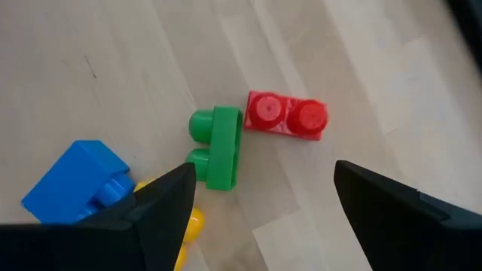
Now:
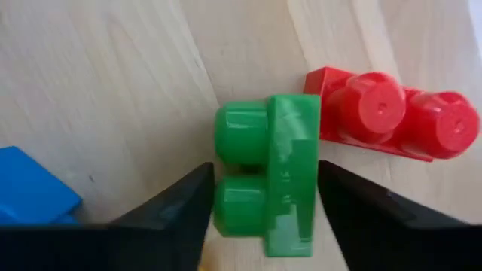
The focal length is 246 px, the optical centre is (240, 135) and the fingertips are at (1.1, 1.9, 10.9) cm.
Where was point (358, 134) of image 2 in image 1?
[257, 122]
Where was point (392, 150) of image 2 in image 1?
[290, 133]
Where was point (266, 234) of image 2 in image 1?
[206, 179]
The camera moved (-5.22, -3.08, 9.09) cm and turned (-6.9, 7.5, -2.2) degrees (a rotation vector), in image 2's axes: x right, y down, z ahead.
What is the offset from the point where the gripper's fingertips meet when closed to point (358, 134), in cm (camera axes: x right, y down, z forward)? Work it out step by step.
Match in image 1: (257, 122)
Lens distortion: small
Corrected for the turn = (257, 122) rotated by (6.9, -7.5, 2.2) degrees = (226, 92)
Parallax in x = 226 - 358 = -132 px
Pixels from centre = 226 - 240 = -14 px
Depth = (focal length · move right - pixels from centre · move ahead) / parallax = (246 · (-5.22) - (-14) · 9.09) / (-132) = (-1284.12 - (-127.26)) / (-132) = -1156.86 / (-132) = 8.8 cm
Right of the camera = (x - centre x) · depth / focal length = (358 - 240) · 8.8 / 246 = 4.2 cm
Down from the camera = (y - centre y) · depth / focal length = (134 - 135) · 8.8 / 246 = 0.0 cm
From the fingertips = (right, down, depth) - fingertips = (4.2, 0.0, 8.8) - (1.1, 1.9, 10.9) = (3.1, -1.9, -2.1) cm
Between the fingers? no
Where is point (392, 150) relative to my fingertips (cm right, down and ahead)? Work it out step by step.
Match in image 1: (290, 133)
Lens distortion: small
Corrected for the turn = (290, 133) rotated by (6.9, -7.5, 2.2) degrees = (258, 105)
Parallax in x = 258 - 392 = -134 px
Pixels from centre = 258 - 240 = 18 px
Depth = (focal length · move right - pixels from centre · move ahead) / parallax = (246 · (-5.22) - 18 · 9.09) / (-134) = (-1284.12 - 163.62) / (-134) = -1447.74 / (-134) = 10.8 cm
Right of the camera = (x - centre x) · depth / focal length = (392 - 240) · 10.8 / 246 = 6.7 cm
Down from the camera = (y - centre y) · depth / focal length = (150 - 135) · 10.8 / 246 = 0.7 cm
From the fingertips = (right, down, depth) - fingertips = (6.7, 0.7, 10.8) - (1.1, 1.9, 10.9) = (5.6, -1.2, -0.1) cm
Between the fingers? no
